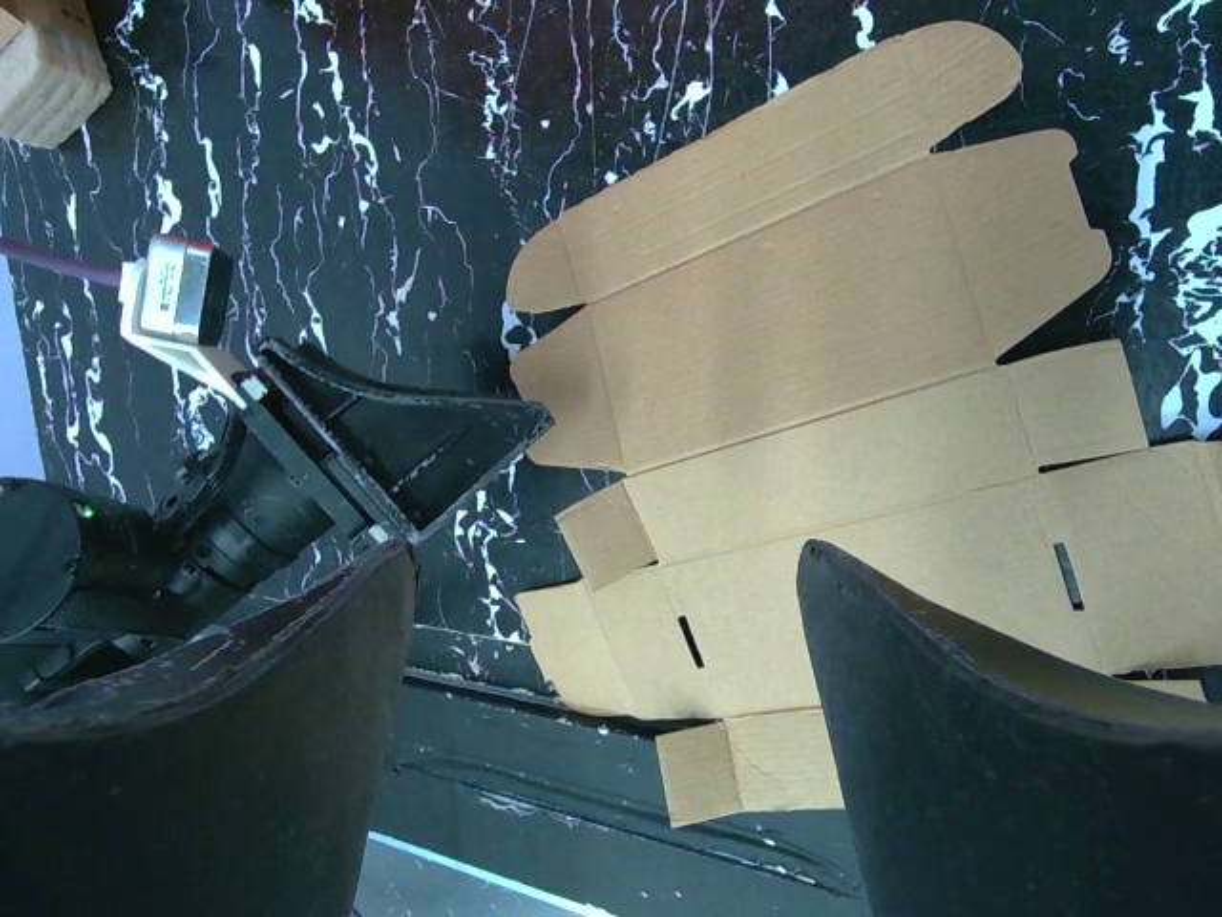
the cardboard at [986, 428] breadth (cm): 4.8
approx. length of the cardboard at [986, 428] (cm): 26.0
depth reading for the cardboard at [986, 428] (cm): 31.2
